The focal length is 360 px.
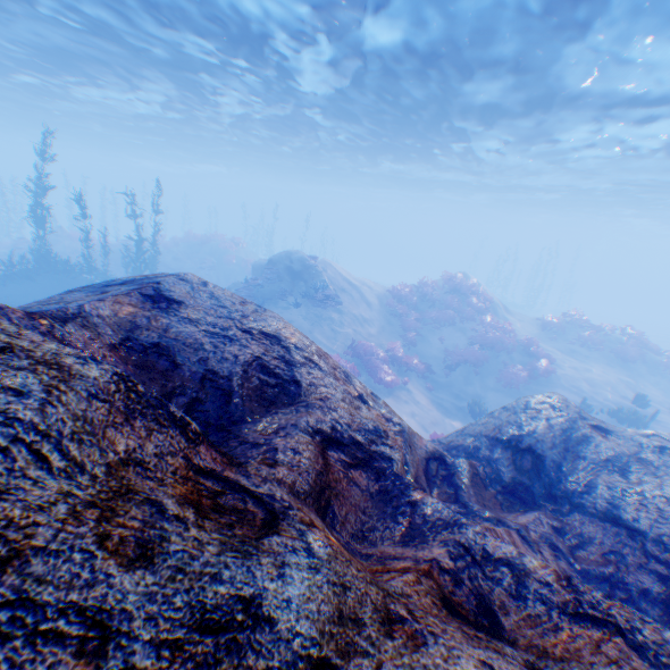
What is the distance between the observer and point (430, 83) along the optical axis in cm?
1537

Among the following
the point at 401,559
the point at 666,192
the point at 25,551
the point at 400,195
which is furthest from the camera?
the point at 400,195

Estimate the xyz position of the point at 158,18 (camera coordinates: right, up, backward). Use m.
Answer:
(-6.47, 11.62, -13.39)

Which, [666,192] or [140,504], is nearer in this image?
[140,504]

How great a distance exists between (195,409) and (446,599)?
2.21 m

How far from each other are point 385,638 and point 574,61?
17.0 m

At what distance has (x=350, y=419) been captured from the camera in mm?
3488

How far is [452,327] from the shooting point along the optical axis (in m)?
20.4

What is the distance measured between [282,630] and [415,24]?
1508 centimetres

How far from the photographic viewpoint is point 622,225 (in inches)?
2070

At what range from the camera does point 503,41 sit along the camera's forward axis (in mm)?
11568

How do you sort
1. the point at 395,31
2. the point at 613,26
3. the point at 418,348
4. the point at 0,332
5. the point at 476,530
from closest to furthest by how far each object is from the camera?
the point at 0,332, the point at 476,530, the point at 613,26, the point at 395,31, the point at 418,348

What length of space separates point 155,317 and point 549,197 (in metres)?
45.0

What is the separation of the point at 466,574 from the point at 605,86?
1820 cm

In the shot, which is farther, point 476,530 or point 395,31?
point 395,31

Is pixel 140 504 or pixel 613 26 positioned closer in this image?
pixel 140 504

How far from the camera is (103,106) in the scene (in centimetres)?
2706

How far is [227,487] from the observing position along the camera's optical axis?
201cm

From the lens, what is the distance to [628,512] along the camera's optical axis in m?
4.79

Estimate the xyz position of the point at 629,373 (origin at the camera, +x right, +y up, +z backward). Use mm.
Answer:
(16678, -2148, -20193)

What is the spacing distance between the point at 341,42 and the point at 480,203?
1726 inches

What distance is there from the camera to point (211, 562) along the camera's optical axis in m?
1.45

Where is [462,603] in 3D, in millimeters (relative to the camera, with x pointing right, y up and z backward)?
(779, -1633, -2210)
